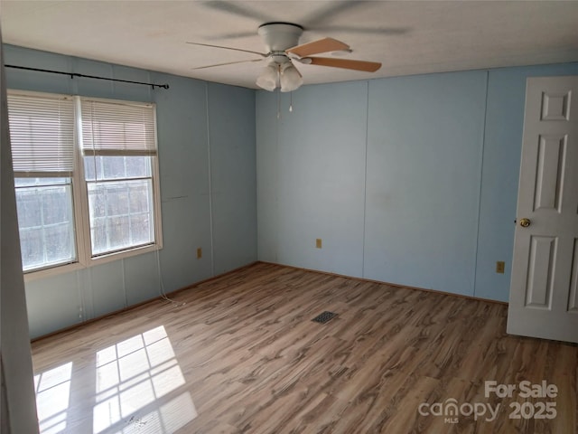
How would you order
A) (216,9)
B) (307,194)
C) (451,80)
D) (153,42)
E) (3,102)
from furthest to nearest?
(307,194)
(451,80)
(153,42)
(216,9)
(3,102)

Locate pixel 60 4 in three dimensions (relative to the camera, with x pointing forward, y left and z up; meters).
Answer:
(2.26, 1.26, 1.17)

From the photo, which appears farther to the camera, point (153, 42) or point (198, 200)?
point (198, 200)

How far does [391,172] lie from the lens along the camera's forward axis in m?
4.71

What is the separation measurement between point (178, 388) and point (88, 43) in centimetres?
262

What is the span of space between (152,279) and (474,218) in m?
3.48

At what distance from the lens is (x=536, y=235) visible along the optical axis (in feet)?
10.9

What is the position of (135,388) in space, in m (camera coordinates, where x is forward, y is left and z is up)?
(2.79, 1.04, -1.16)

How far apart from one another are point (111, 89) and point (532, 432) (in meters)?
4.20

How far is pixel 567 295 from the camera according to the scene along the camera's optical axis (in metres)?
3.29

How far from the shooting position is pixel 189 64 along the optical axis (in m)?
3.88

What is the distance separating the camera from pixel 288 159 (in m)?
5.45

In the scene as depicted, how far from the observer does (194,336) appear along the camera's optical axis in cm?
355

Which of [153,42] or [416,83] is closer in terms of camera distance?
[153,42]

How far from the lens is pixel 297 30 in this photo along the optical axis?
105 inches

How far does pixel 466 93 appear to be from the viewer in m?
4.21

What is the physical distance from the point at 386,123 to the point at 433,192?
3.08ft

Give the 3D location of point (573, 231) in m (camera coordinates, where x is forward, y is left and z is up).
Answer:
(3.23, -2.23, -0.12)

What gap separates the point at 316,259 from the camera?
5.43 metres

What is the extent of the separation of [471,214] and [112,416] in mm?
3714

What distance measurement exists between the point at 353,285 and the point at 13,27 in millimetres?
3970

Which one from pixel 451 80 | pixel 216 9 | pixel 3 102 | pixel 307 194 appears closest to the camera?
pixel 3 102

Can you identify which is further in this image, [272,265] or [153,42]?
[272,265]
